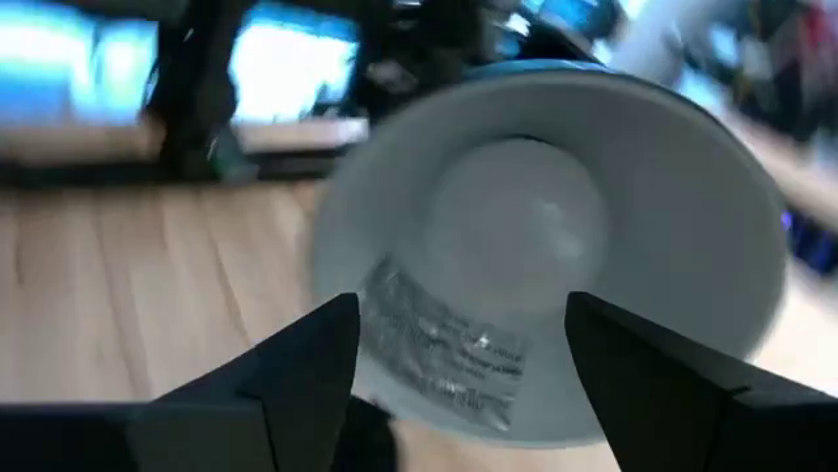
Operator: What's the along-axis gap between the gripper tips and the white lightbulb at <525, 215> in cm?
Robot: approximately 7.2 centimetres
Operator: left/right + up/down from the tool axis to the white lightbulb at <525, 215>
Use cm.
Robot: right by 3.0 centimetres, up by 0.4 centimetres
